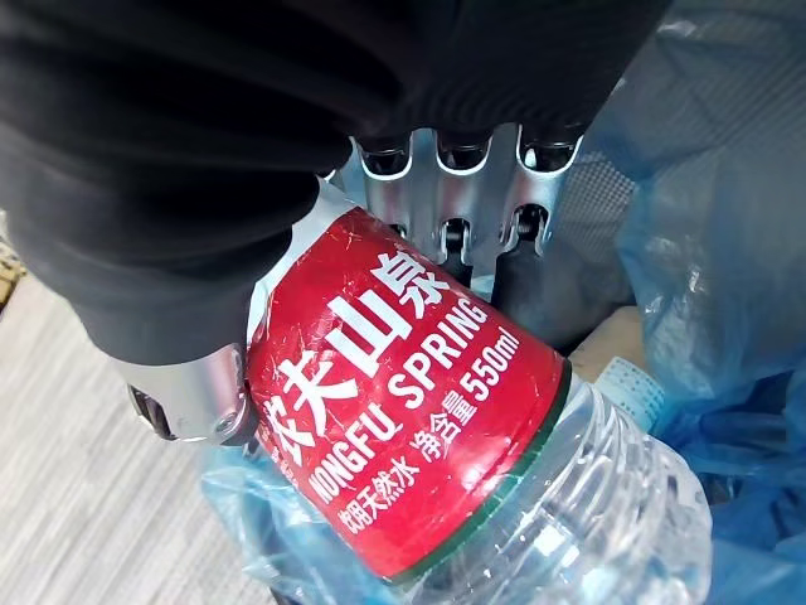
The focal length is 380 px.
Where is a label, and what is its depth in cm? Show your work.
Position in the image: (407, 402)
Edges: (266, 313), (506, 493)
Size in pixels = sqrt((506 - 266)^2 + (493 - 313)^2) = 300 px
Real size: about 5.5 cm
Depth = focal length * real size / size in pixels = 380 * 5.5 / 300 = 7.0 cm
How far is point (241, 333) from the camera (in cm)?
7.2
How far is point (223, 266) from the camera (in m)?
0.063
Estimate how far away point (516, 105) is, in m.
0.070
